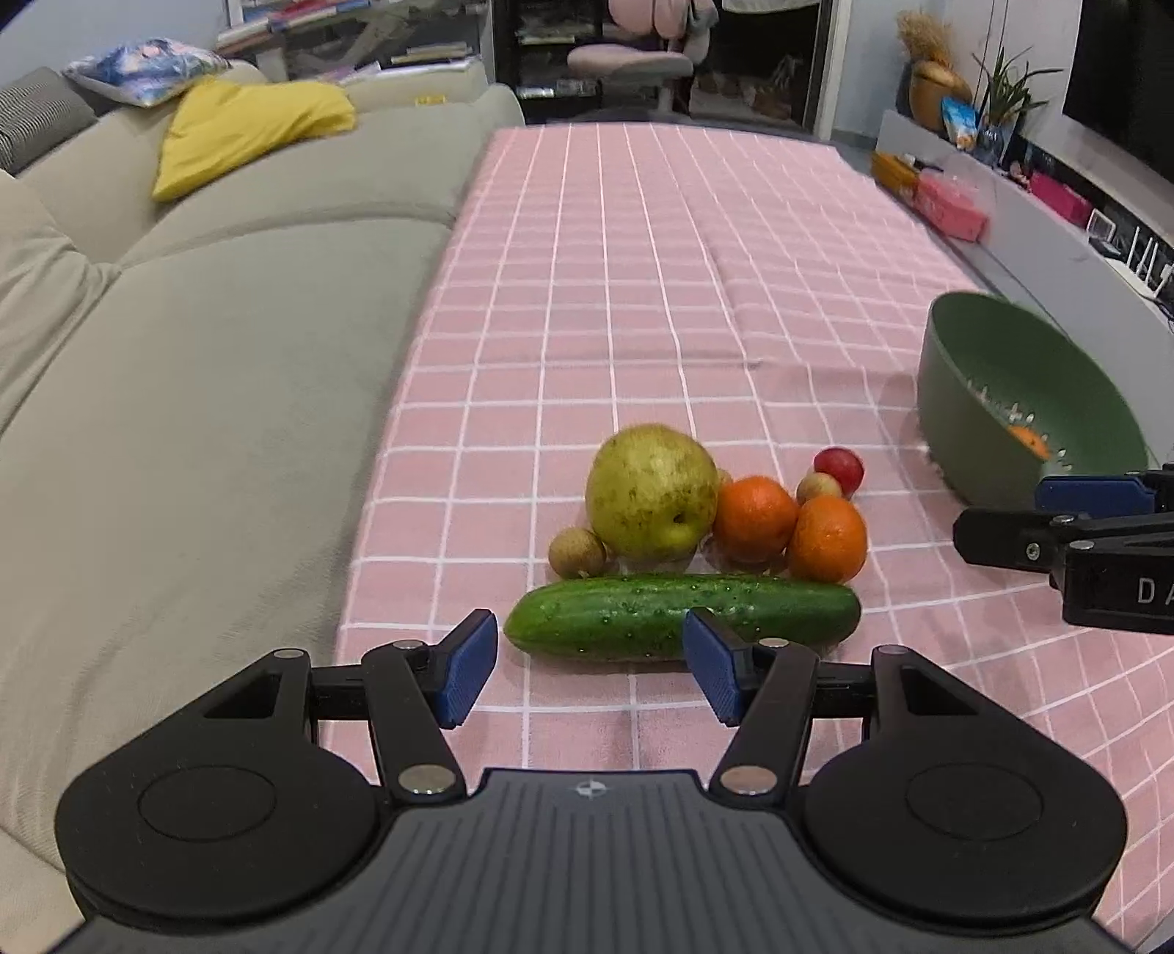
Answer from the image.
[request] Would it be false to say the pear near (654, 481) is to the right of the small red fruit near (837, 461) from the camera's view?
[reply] yes
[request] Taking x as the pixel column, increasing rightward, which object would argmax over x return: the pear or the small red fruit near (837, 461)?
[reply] the small red fruit
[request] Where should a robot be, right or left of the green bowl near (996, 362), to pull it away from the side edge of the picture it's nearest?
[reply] left
